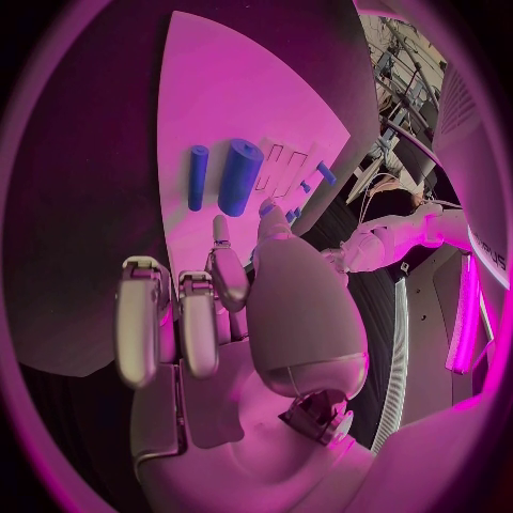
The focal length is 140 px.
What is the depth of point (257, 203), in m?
0.232
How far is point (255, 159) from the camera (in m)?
0.112
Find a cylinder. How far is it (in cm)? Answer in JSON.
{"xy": [245, 159], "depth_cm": 10.9}
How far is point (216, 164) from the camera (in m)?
0.129
